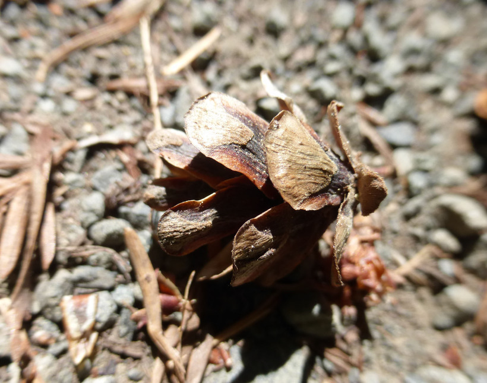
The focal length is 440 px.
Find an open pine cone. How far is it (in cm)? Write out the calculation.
Pixel: (258, 186)
Endpoints: (154, 180), (379, 202)
Apparent size = sqrt((379 - 154)^2 + (202 - 180)^2) = 226 px
Real size ≈ 1.9 cm
Distance = focal length * real size / apparent size = 440 * 1.9 / 226 = 3.7 cm
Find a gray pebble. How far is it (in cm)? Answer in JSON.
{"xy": [309, 315], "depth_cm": 4.3}
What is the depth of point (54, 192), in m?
0.043
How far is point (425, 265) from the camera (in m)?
0.051
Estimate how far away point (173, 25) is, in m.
0.052
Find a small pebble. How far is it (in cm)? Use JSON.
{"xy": [93, 277], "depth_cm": 4.1}
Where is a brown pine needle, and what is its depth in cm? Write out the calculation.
Pixel: (35, 201)
Endpoints: (14, 300), (47, 128)
Apparent size = sqrt((47 - 14)^2 + (300 - 128)^2) = 175 px
Real size ≈ 1.7 cm
Distance = focal length * real size / apparent size = 440 * 1.7 / 175 = 4.3 cm
